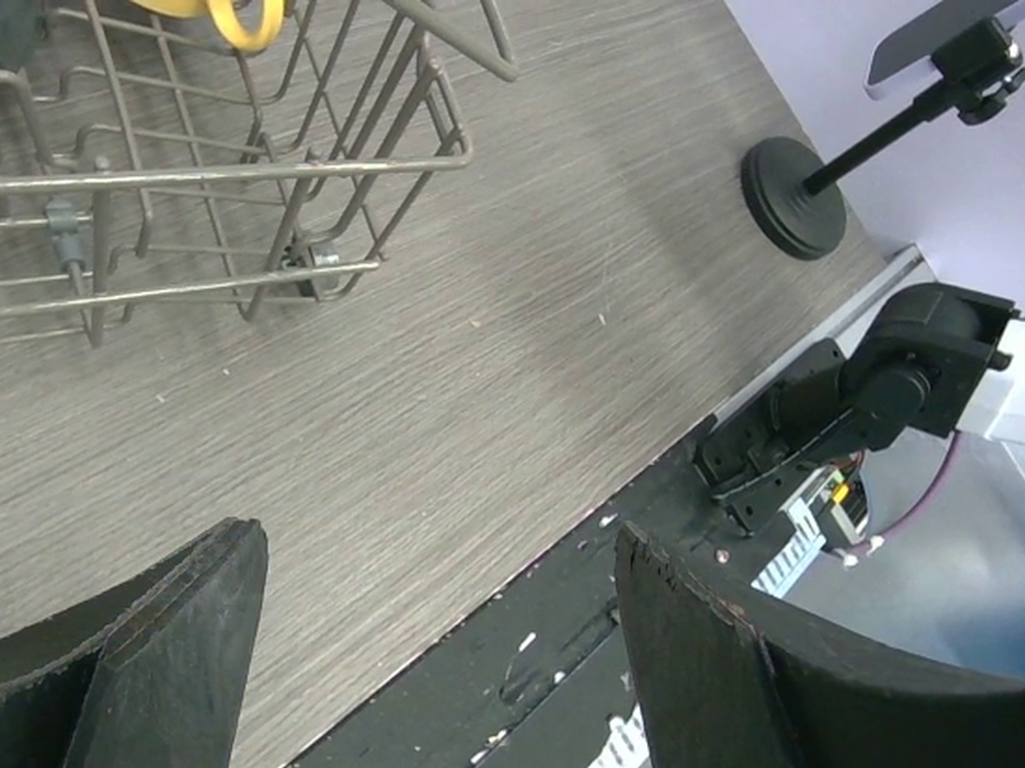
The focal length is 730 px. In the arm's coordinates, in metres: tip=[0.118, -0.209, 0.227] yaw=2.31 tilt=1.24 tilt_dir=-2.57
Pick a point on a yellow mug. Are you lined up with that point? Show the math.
Yellow mug: at (261, 32)
Spot straight below the gripper: (236, 625)
Offset right in the image ≈ -0.027 m (measured parallel to the ground, though from here the point appears right of the landing spot)
Offset up in the image ≈ 0.264 m
Image right, in the arm's axes = (cos(yaw), sin(yaw)) = (cos(2.31), sin(2.31)) = (-0.674, 0.739)
Image up, in the arm's axes = (-sin(yaw), cos(yaw)) = (-0.739, -0.674)
Move = offset right × image right + offset up × image up = -0.027 × (-0.674, 0.739) + 0.264 × (-0.739, -0.674) = (-0.177, -0.198) m
Goal = tip + move = (0.118, -0.209) + (-0.177, -0.198) = (-0.059, -0.407) m
Distance to move = √((-0.177)² + (-0.198)²) = 0.266 m
Lined up (within 0.02 m)? 0.266 ≥ 0.02, so no
